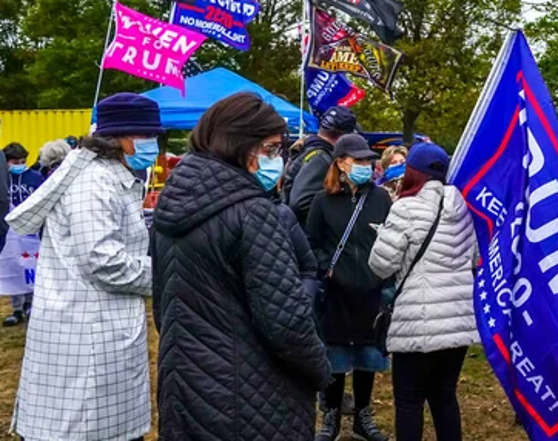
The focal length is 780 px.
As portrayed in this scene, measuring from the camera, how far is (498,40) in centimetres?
2673

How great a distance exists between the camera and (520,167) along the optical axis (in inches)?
143

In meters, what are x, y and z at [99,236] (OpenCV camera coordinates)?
(-0.66, 0.06, 3.00)

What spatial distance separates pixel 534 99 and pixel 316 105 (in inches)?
275

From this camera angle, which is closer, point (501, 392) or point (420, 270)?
point (420, 270)

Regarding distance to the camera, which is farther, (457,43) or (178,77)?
(457,43)

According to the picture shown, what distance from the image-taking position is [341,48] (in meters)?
10.4

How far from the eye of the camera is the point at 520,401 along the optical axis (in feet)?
12.0

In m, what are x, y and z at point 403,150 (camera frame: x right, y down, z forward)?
(1.07, -0.61, 6.71)

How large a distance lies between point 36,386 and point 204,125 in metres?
1.29

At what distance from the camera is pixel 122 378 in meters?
3.09

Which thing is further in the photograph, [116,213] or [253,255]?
[116,213]

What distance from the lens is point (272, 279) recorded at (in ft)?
7.78

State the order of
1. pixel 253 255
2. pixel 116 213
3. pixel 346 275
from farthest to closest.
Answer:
1. pixel 346 275
2. pixel 116 213
3. pixel 253 255

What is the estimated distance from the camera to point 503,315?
3.64 m

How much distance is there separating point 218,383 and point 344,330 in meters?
2.37

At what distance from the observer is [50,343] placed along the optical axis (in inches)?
121

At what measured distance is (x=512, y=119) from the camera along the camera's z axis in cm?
367

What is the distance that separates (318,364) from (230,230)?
1.67 feet

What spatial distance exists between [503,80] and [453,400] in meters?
1.64

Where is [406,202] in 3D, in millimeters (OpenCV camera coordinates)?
(643, -89, 3926)

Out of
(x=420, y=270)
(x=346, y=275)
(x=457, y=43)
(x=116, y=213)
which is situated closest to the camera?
(x=116, y=213)

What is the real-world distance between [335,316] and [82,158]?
6.95ft
